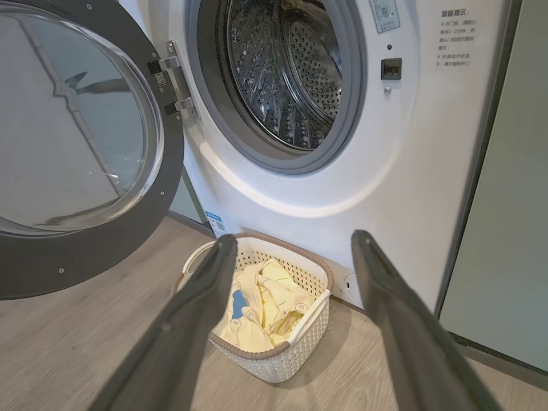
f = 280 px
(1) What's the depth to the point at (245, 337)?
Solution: 50.8 centimetres.
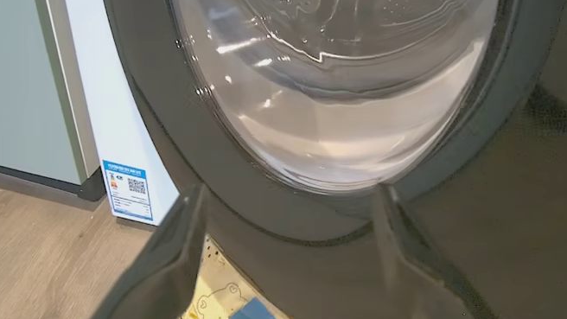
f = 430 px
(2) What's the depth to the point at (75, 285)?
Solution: 63.0 centimetres.
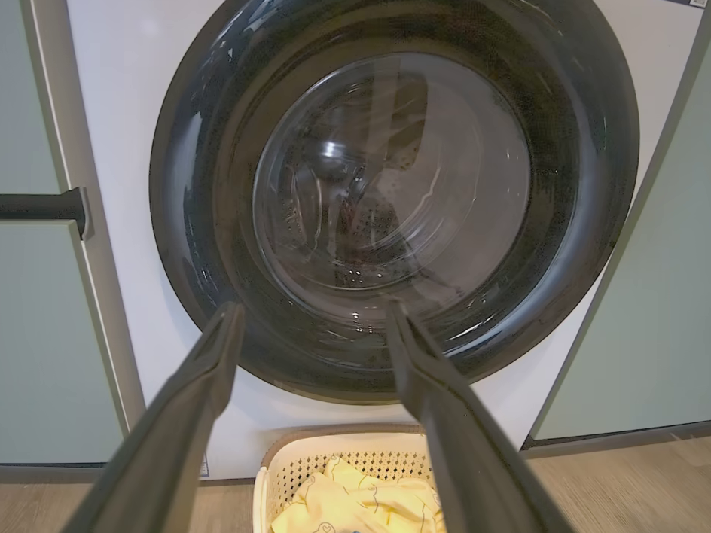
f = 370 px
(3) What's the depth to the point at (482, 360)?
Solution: 47.1 centimetres.
